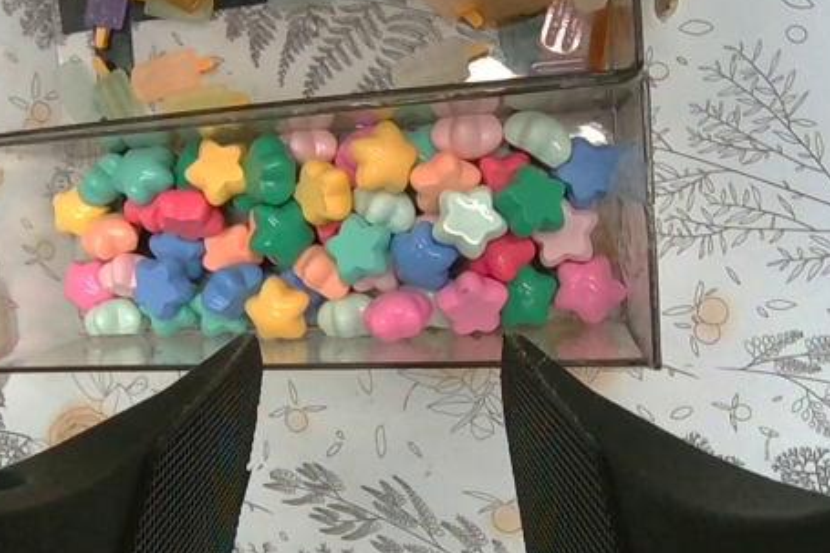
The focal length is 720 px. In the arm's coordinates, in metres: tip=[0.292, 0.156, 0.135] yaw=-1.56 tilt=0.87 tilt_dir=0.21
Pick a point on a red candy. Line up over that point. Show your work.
Red candy: at (508, 254)
Going straight down, the gripper lands at: (446, 307)
Gap right in the picture ≈ 0.020 m
Gap up in the picture ≈ 0.018 m
Picture right, in the arm's axes = (cos(yaw), sin(yaw)) = (cos(-1.56), sin(-1.56)) = (0.011, -1.000)
Picture up, in the arm's axes = (-sin(yaw), cos(yaw)) = (1.000, 0.011)
Move = gap right × picture right + gap up × picture up = 0.020 × (0.011, -1.000) + 0.018 × (1.000, 0.011) = (0.018, -0.020) m
Goal = tip + move = (0.292, 0.156) + (0.018, -0.020) = (0.310, 0.136) m
Length of the move = √(0.018² + (-0.020)²) = 0.027 m
Lined up already (within 0.02 m)? 0.027 ≥ 0.02, so no
